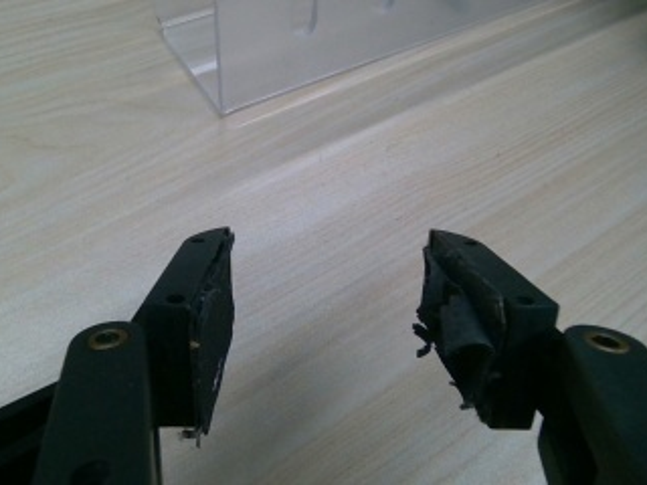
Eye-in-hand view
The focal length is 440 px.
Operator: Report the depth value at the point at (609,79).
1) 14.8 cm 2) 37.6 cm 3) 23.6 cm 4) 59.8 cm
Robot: 3
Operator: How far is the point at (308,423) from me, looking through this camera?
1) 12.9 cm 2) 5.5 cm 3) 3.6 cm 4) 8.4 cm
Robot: 1
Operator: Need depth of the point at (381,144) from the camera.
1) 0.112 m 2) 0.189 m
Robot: 2
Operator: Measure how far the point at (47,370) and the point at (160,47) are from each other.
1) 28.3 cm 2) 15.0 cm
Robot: 2
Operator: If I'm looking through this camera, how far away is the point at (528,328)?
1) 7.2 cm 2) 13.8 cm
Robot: 1
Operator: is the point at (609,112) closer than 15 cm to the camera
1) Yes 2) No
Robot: 2
